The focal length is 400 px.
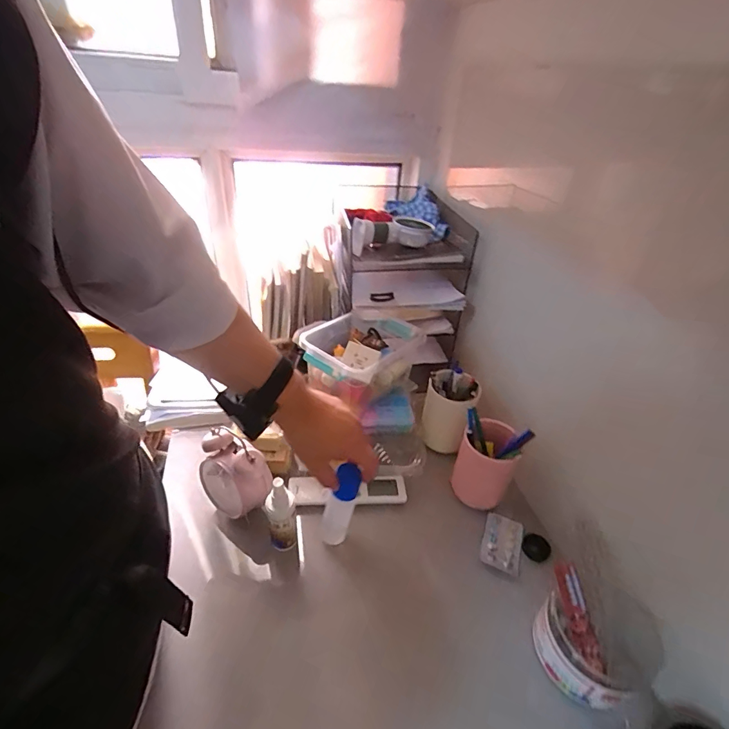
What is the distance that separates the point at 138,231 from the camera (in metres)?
0.319

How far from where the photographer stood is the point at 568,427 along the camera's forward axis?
0.782 metres

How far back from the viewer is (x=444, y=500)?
2.193 ft

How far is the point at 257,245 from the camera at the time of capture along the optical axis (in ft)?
3.667

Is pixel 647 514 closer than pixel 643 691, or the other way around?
pixel 643 691

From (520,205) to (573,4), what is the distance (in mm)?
505

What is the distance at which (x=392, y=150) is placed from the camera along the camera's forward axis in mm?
884

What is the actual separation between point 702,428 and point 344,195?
81.0 cm

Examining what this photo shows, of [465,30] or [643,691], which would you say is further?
[465,30]

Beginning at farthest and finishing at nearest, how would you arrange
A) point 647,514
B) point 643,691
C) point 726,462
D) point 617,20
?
point 647,514 > point 726,462 > point 617,20 > point 643,691

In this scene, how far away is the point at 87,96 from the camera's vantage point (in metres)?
0.263

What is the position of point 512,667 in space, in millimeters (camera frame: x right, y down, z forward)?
(177, 362, 482)

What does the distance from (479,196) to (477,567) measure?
83.7 centimetres

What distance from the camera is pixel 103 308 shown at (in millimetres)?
353

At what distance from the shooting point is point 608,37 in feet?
1.942

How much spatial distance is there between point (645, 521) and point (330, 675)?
64.5 cm

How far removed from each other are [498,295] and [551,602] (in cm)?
51.9

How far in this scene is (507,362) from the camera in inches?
32.22

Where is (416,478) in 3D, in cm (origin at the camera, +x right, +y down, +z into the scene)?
(8.9, 19.3, 68.4)

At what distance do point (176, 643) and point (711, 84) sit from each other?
1.153 m

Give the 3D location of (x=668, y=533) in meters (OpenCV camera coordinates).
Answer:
(0.562, 0.312, 0.745)

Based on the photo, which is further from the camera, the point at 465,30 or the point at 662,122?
the point at 662,122

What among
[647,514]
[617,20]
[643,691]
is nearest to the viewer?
[643,691]
